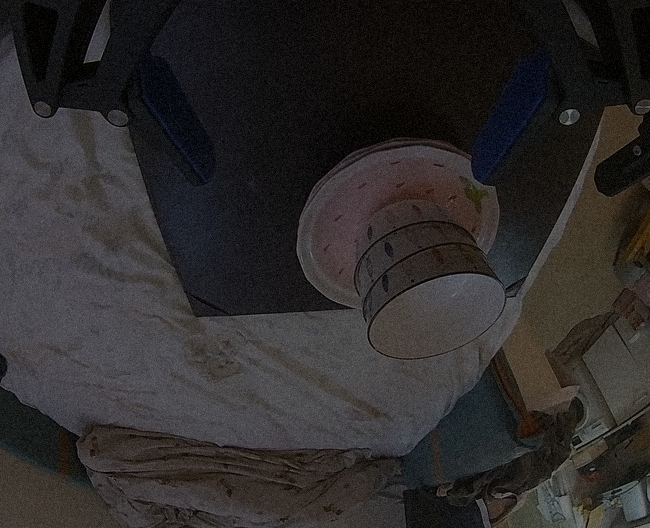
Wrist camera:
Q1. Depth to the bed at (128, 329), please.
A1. Close to 39.1cm.

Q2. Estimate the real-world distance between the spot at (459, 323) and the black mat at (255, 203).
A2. About 21.8cm, straight-line.

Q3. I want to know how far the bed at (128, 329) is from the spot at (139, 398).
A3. Looks like 28.2cm.

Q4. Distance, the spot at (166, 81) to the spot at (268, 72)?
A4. Around 17.2cm.

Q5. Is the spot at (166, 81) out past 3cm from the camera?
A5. Yes.

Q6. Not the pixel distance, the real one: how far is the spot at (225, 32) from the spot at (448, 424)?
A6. ~97.4cm

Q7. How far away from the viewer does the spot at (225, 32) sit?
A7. 18.1cm from the camera.

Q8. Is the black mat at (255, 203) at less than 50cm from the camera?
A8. Yes.

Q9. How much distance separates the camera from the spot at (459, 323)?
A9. Roughly 24.8cm.

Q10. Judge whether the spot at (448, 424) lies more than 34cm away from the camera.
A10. Yes.

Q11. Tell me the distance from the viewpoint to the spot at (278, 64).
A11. Maybe 20.6cm.

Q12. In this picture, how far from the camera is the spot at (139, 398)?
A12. I'd estimate 55.3cm.

